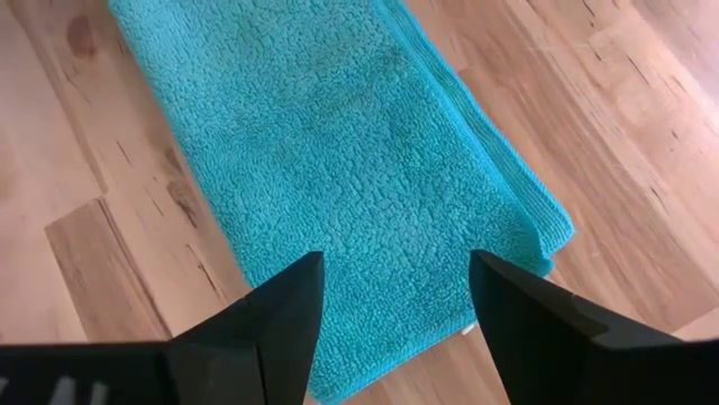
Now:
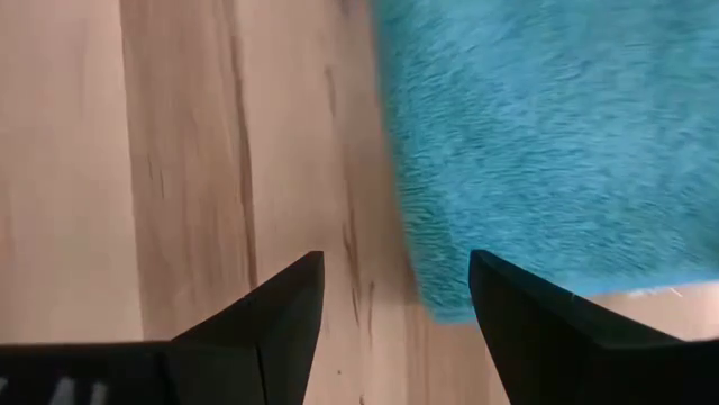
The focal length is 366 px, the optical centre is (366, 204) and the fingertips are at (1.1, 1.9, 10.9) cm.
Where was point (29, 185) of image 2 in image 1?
out of view
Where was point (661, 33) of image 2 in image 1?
[397, 153]
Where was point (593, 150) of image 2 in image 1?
[391, 243]
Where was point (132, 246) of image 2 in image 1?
out of view
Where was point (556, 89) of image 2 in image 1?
[349, 214]
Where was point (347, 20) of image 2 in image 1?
[200, 230]
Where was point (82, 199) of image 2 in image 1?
out of view
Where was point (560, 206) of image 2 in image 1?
[384, 291]
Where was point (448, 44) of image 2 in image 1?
[262, 225]
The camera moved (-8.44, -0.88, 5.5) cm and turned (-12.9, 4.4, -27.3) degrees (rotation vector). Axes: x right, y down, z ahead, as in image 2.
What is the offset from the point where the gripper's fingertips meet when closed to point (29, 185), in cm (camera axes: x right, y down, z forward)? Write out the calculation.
In image 1: out of view, so can't triangulate
Depth ≈ 13.2 cm
Right of the camera = (x − centre x) × depth ÷ focal length = (29 − 366) × 13.2 ÷ 366 = -12.2 cm
Down from the camera = (y − centre y) × depth ÷ focal length = (185 − 204) × 13.2 ÷ 366 = -0.7 cm
Offset = (right, down, depth) − fingertips = (-12.2, -0.7, 13.2) − (1.1, 1.9, 10.9) = (-13.3, -2.6, 2.3) cm
Between the fingers? no
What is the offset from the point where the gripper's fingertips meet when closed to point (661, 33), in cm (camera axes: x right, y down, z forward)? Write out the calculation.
In image 1: (397, 153)
Lens distortion: small
With the camera's turn undone = (397, 153) rotated by (12.9, -4.4, 27.3) degrees = (411, 83)
Parallax in x = 411 − 661 = -250 px
Pixels from centre = 411 − 366 = 45 px
Depth = (focal length × move right − pixels from centre × move ahead) ÷ parallax = (366 × (-8.44) − 45 × 5.5) ÷ (-250) = (-3089.04 − 247.5) ÷ (-250) = -3336.54 ÷ (-250) = 13.3 cm
Right of the camera ≈ 10.8 cm
Down from the camera ≈ -6.4 cm
Offset = (right, down, depth) − fingertips = (10.8, -6.4, 13.3) − (1.1, 1.9, 10.9) = (9.7, -8.3, 2.4) cm
Between the fingers? no
